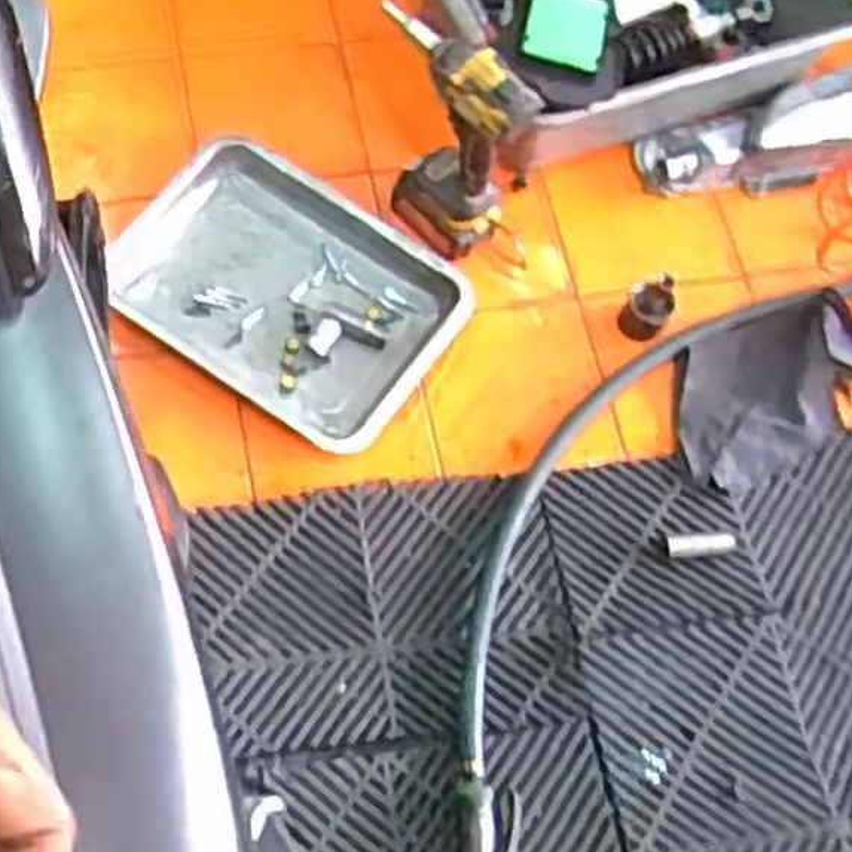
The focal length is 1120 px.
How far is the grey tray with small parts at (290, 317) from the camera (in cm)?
125.1
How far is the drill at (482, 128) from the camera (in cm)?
119.5
